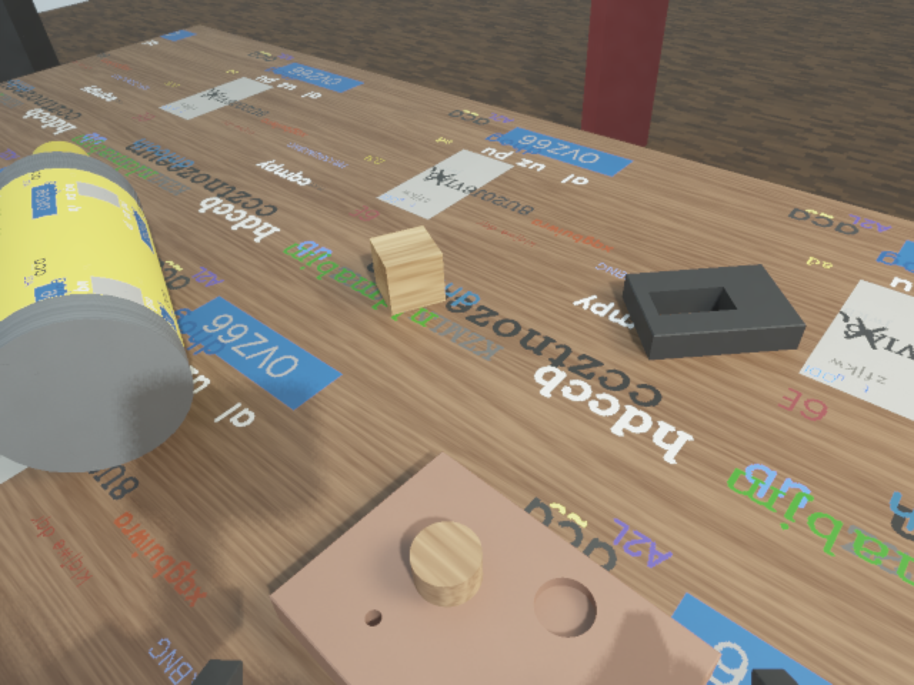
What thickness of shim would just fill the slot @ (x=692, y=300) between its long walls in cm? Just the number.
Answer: 1.6
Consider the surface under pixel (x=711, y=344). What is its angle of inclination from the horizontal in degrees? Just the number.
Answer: 90
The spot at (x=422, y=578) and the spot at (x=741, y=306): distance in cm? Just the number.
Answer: 17.8
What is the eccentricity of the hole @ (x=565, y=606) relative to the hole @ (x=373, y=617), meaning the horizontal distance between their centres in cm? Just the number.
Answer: 5.2
